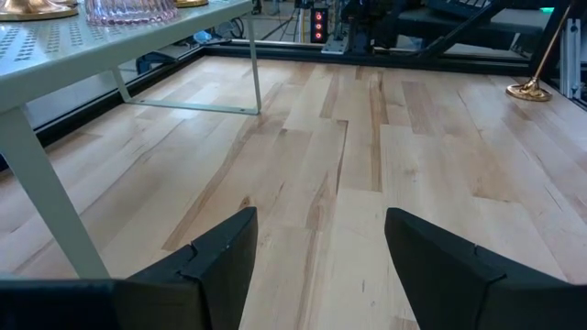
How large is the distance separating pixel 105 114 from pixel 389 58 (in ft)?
1.79

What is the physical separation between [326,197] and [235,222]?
0.687 feet

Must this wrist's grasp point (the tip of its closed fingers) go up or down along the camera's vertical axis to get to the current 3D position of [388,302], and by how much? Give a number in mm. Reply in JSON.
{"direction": "down", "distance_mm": 74}

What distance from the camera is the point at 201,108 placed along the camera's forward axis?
0.46m

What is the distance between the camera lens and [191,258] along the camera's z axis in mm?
67

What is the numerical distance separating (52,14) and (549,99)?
26.86 inches

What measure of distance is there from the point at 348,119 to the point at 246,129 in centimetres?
14.9

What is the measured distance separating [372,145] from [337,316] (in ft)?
0.76

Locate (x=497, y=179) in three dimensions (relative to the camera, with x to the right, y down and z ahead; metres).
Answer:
(0.219, 0.012, 0.320)

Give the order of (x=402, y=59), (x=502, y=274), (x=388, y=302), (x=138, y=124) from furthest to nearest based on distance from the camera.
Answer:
(x=402, y=59), (x=138, y=124), (x=388, y=302), (x=502, y=274)

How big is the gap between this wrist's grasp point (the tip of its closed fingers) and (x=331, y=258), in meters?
0.14

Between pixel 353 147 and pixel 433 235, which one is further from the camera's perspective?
pixel 353 147

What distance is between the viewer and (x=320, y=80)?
1.877ft

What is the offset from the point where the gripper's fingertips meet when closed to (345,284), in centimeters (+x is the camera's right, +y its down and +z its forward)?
(2.6, 6.6, 10.7)

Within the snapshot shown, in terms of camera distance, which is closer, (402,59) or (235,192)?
(235,192)

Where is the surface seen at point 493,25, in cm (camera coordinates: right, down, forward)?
(50.1, -36.2, 74.4)

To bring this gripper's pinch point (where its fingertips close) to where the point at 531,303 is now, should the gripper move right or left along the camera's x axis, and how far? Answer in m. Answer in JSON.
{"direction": "right", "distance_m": 0.029}

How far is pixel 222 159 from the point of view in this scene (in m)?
0.35

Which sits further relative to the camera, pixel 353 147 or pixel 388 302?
pixel 353 147

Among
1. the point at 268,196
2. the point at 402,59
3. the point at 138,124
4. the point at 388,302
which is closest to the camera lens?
the point at 388,302

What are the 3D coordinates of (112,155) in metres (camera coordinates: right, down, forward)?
(-0.220, -0.015, 0.353)

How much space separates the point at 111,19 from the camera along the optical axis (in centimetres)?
21.4

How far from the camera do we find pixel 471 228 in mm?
261

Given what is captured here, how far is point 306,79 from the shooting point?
0.58m

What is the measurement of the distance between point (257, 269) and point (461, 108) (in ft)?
1.38

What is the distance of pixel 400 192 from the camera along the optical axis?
302 mm

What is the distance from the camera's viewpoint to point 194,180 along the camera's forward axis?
31.6cm
